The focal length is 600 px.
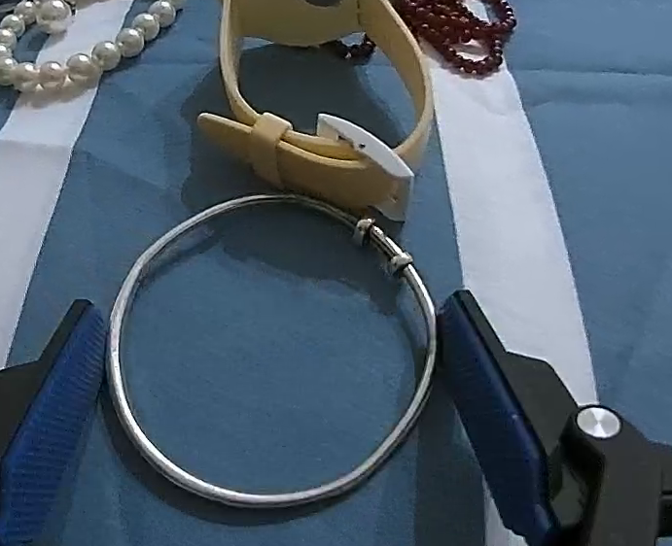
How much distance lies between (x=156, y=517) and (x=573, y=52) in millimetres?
185

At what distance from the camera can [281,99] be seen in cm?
17.0

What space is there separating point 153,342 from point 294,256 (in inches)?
1.51

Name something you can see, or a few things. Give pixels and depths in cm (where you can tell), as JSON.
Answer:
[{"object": "white pearl bracelet", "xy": [79, 29]}, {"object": "thin silver hoop bangle", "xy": [274, 350]}, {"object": "yellow watch", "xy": [324, 66], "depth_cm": 17.8}]

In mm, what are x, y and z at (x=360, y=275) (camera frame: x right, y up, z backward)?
(6, -1, -139)

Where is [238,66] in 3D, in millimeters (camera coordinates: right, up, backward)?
(-30, 64, -177)

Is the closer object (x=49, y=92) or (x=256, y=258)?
(x=256, y=258)

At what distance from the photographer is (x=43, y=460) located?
0.080 meters

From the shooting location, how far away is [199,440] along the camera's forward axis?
0.384 feet

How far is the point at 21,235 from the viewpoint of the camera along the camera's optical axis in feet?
0.461

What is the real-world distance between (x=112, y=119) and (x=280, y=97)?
0.050m

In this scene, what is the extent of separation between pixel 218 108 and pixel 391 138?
0.051m

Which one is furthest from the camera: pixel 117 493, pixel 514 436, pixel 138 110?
pixel 138 110

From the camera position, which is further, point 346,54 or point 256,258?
point 346,54

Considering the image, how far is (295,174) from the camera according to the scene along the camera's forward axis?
0.142 meters

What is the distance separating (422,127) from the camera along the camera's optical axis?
0.455ft

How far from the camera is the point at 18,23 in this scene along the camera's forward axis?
7.10 inches

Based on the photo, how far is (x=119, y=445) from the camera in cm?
11.5
